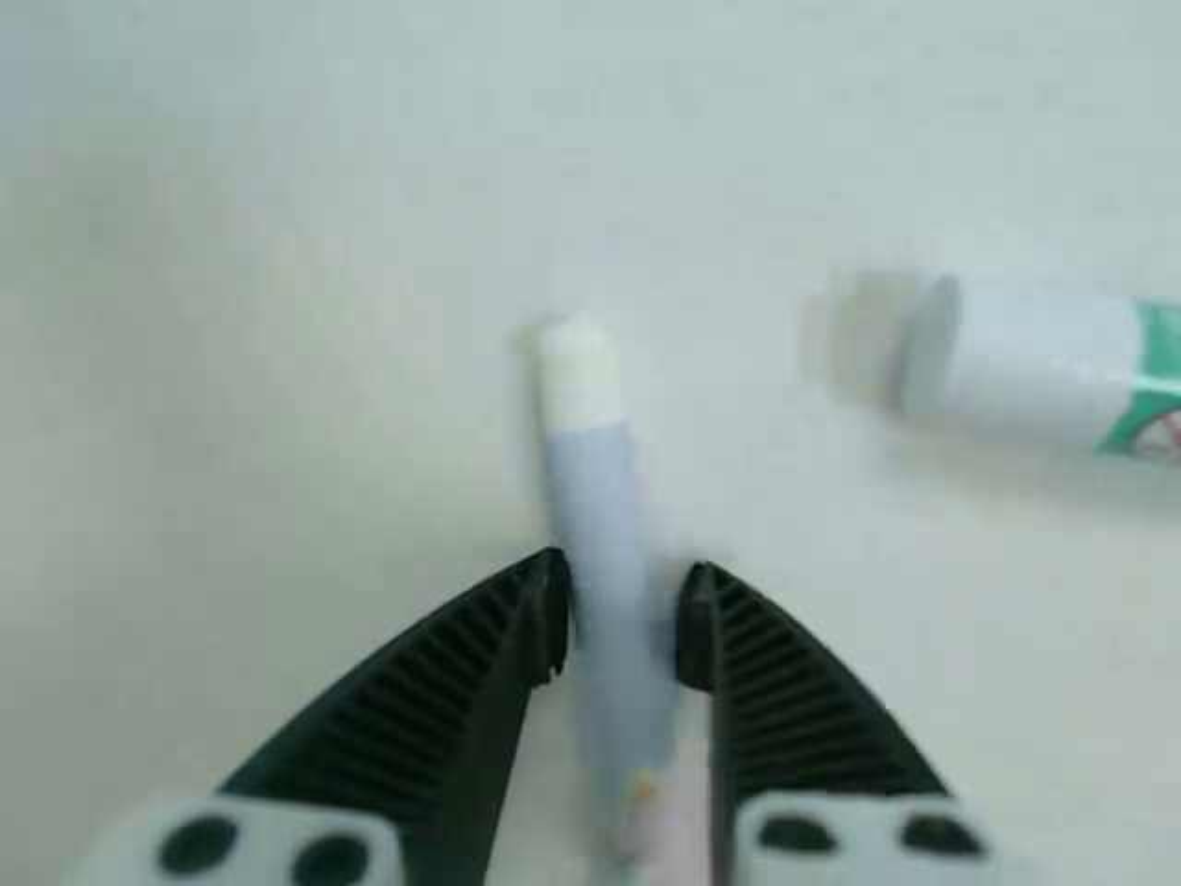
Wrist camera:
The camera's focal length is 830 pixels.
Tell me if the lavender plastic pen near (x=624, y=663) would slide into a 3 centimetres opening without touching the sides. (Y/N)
Y
